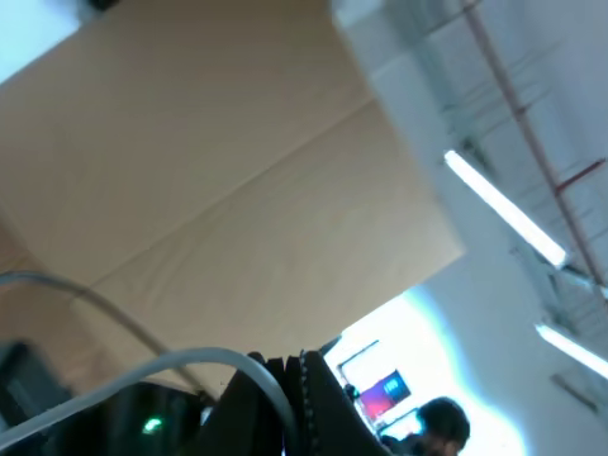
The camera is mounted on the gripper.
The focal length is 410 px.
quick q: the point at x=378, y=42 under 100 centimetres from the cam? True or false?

false

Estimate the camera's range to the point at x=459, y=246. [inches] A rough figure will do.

approximately 38 inches

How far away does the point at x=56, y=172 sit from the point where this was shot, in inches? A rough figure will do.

approximately 31 inches

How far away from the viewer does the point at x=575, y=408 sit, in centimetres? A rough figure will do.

approximately 426 centimetres

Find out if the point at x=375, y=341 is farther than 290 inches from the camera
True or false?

false

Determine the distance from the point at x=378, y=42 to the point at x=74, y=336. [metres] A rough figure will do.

approximately 3.37 metres

